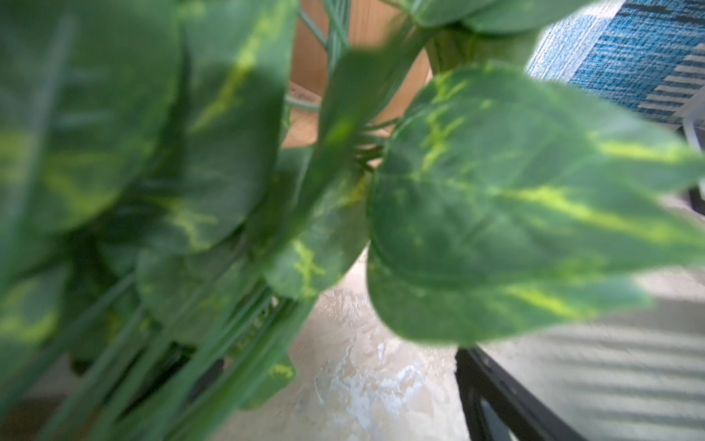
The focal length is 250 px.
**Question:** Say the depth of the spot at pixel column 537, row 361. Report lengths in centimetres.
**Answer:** 16.6 cm

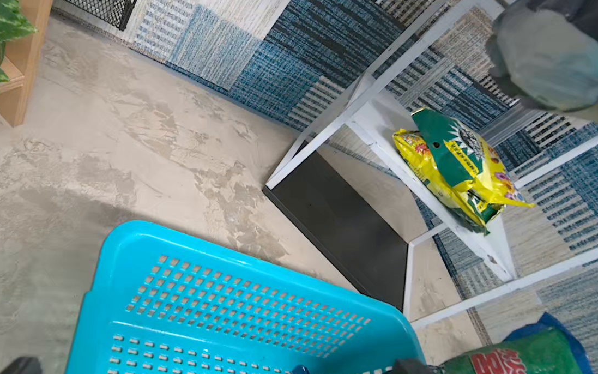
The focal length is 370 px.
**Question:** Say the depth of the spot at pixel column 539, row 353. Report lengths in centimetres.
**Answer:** 34.2 cm

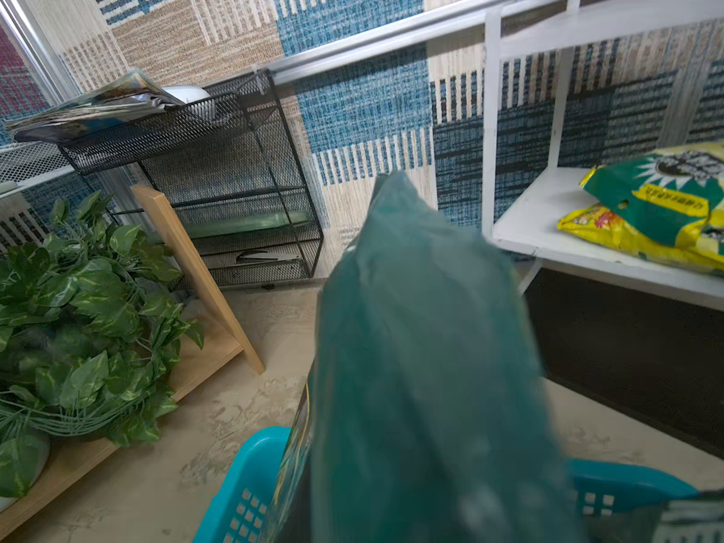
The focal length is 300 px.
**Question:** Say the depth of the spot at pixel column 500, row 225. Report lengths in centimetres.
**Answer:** 38.0 cm

